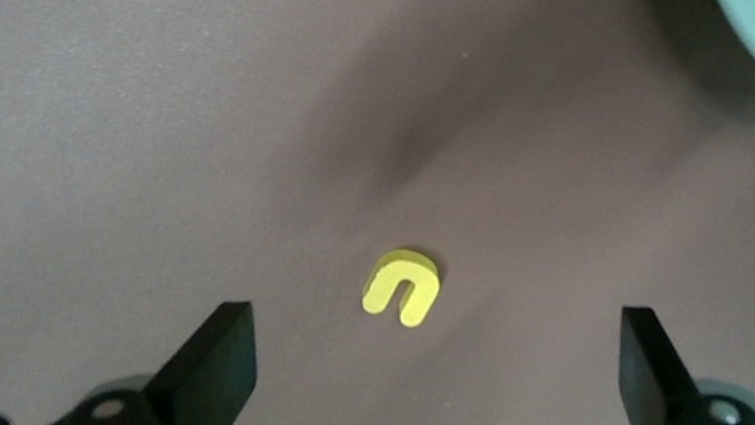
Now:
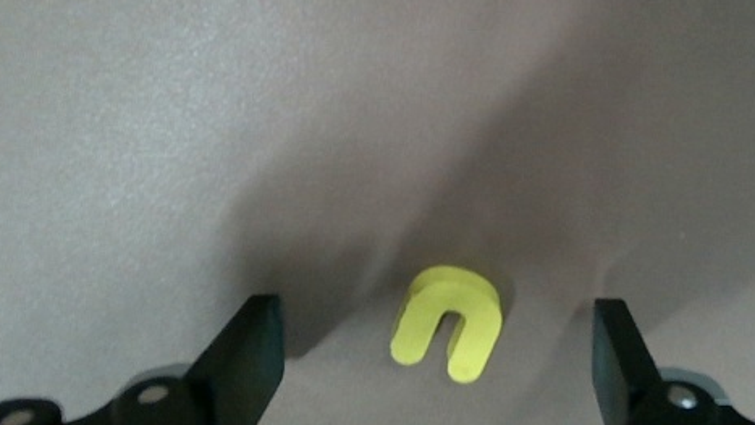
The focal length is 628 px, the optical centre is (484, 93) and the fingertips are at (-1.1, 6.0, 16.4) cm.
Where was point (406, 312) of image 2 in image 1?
[375, 279]
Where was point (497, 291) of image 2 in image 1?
[436, 267]
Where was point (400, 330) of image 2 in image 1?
[370, 290]
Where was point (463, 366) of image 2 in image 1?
[410, 315]
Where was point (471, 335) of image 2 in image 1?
[418, 295]
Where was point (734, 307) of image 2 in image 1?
[593, 283]
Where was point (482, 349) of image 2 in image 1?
[424, 305]
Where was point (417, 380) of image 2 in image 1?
[379, 324]
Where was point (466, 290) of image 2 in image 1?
[416, 266]
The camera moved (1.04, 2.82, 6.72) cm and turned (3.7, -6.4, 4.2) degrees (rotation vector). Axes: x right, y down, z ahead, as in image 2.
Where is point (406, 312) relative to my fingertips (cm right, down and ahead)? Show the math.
In image 1: (375, 279)
Lens distortion: small
With the camera's turn undone = (375, 279) rotated by (-3.7, 6.4, -4.2) degrees = (460, 327)
Shift in x = 460 - 406 = 54 px
Pixels from centre = 460 - 484 = -24 px
Depth = (focal length · move right - pixels from centre · move ahead) / shift = (628 · 1.04 - (-24) · 6.72) / 54 = (653.12 - (-161.28)) / 54 = 814.4 / 54 = 15.1 cm
Right of the camera = (x - centre x) · depth / focal length = (406 - 484) · 15.1 / 628 = -1.9 cm
Down from the camera = (y - centre y) · depth / focal length = (312 - 93) · 15.1 / 628 = 5.3 cm
From the fingertips = (right, down, depth) - fingertips = (-1.9, 5.3, 15.1) - (-1.1, 6.0, 16.4) = (-0.8, -0.7, -1.3) cm
Between the fingers? yes
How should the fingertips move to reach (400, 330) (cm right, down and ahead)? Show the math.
In image 1: (370, 290)
Lens distortion: small
With the camera's turn undone = (370, 290) rotated by (-3.7, 6.4, -4.2) degrees = (456, 338)
Shift in x = 456 - 400 = 56 px
Pixels from centre = 456 - 484 = -28 px
Depth = (focal length · move right - pixels from centre · move ahead) / shift = (628 · 1.04 - (-28) · 6.72) / 56 = (653.12 - (-188.16)) / 56 = 841.28 / 56 = 15.0 cm
Right of the camera = (x - centre x) · depth / focal length = (400 - 484) · 15.0 / 628 = -2.0 cm
Down from the camera = (y - centre y) · depth / focal length = (330 - 93) · 15.0 / 628 = 5.7 cm
From the fingertips = (right, down, depth) - fingertips = (-2.0, 5.7, 15.0) - (-1.1, 6.0, 16.4) = (-0.9, -0.3, -1.4) cm
Between the fingers? yes
